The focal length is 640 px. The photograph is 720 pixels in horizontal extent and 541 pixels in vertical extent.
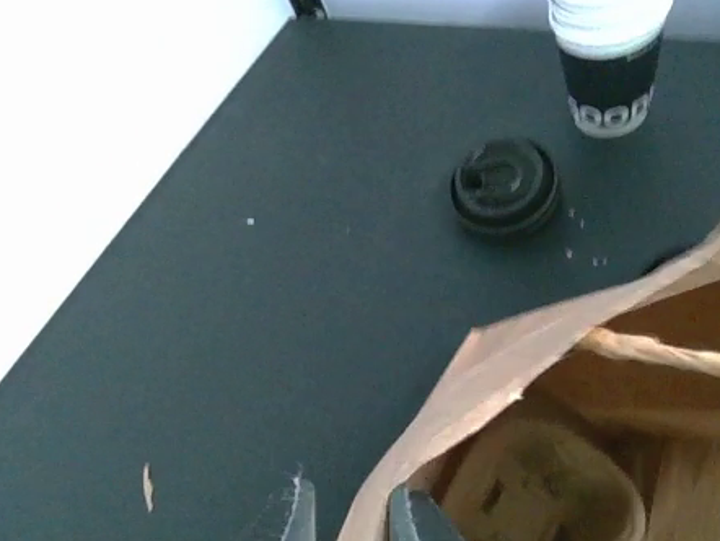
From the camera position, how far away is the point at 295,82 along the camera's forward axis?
0.757 metres

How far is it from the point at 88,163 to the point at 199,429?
12.91 inches

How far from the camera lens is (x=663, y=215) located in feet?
1.629

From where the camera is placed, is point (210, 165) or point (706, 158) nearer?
point (706, 158)

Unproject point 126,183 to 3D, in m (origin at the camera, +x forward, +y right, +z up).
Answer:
(0.718, -0.263, 0.098)

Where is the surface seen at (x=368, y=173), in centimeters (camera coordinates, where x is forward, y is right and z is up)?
(62.9, 0.8, 9.4)

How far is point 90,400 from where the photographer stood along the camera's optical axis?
0.578m

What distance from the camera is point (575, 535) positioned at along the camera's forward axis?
1.151 ft

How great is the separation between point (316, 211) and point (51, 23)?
309 mm

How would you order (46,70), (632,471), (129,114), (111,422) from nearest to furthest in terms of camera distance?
(632,471) < (111,422) < (46,70) < (129,114)

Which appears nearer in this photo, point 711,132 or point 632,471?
point 632,471

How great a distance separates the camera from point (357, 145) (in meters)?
0.657

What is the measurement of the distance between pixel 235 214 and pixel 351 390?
253 millimetres

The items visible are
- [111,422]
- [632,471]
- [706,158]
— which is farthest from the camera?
[111,422]

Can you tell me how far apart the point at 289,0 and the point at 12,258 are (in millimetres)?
488

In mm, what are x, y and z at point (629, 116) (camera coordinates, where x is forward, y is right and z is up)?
(539, 224, 128)

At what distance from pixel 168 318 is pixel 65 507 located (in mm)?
186

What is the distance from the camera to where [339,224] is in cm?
60.3

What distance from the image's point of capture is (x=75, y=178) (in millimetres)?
666

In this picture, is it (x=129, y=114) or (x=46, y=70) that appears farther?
(x=129, y=114)

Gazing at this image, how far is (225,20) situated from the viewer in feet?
2.575

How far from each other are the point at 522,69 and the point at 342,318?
12.37 inches

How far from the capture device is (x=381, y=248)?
1.865 ft
